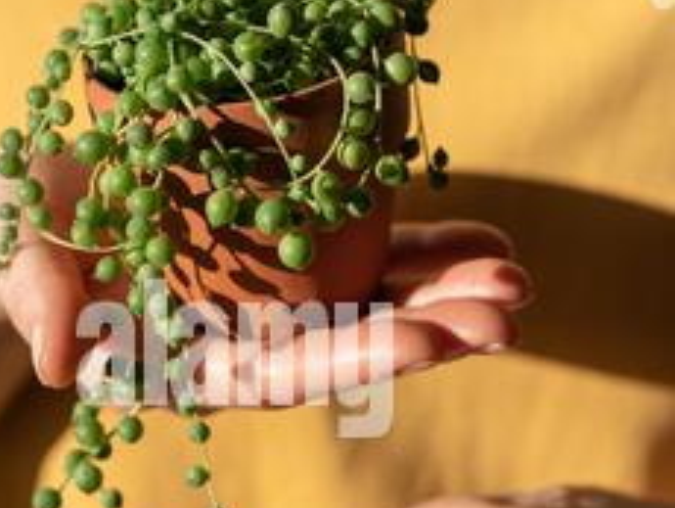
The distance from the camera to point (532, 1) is 99.6 cm.
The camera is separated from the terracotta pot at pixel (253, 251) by 87.1 cm.
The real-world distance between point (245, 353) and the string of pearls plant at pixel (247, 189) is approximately 5.1 cm.
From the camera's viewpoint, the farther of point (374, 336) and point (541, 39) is point (541, 39).
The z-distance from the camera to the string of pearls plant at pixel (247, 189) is 85.3 cm.
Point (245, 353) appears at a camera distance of 87.2 cm.
